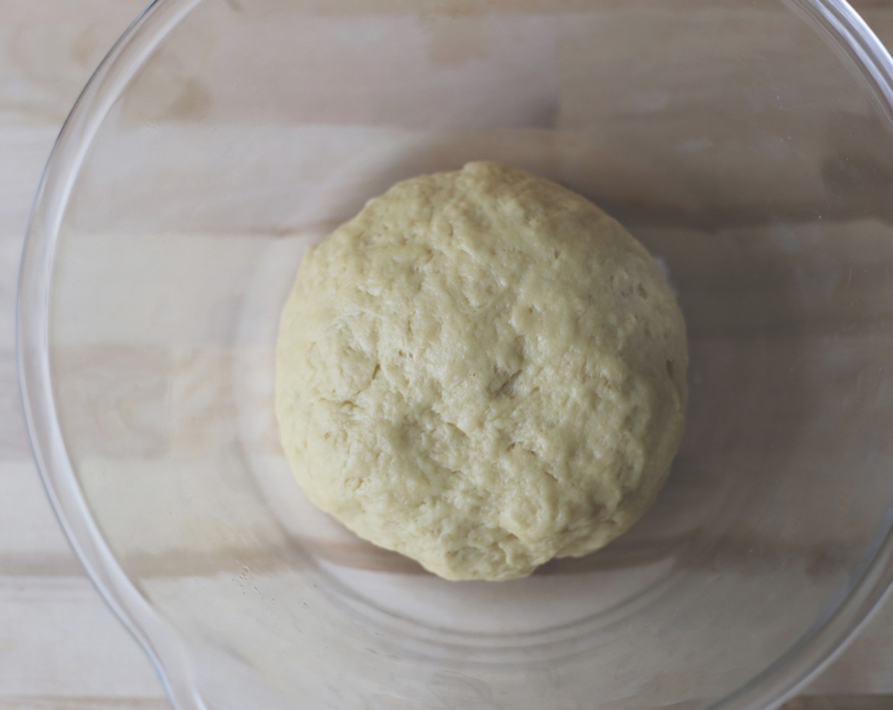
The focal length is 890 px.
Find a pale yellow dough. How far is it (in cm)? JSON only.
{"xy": [483, 373], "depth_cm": 25.0}
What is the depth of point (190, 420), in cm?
28.7
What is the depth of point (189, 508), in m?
0.277
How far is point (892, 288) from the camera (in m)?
0.268
